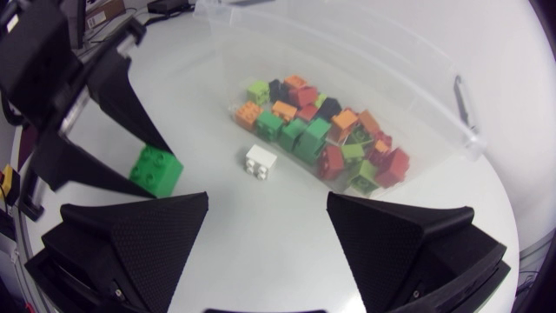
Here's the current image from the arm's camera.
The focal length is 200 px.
When you look at this picture and think about how far things are from the camera, which would you say is nearer, the spot at pixel 373,218 or the spot at pixel 286,68?
=> the spot at pixel 373,218
In this image, is the spot at pixel 348,197 over 4cm away from the camera? True or false?
=> true
Can you measure the spot at pixel 194,274 to the spot at pixel 203,129? Give it in centimeters.
=> around 19.9cm
Out of the spot at pixel 286,267 and the spot at pixel 175,72, which one is the farther away?
=> the spot at pixel 175,72
depth from camera for the spot at pixel 194,274
Give it in centimeters.
=> around 17.0cm
What is the direct line distance between the spot at pixel 373,218 and the spot at pixel 286,68? Give it in centimeters.
=> around 13.3cm
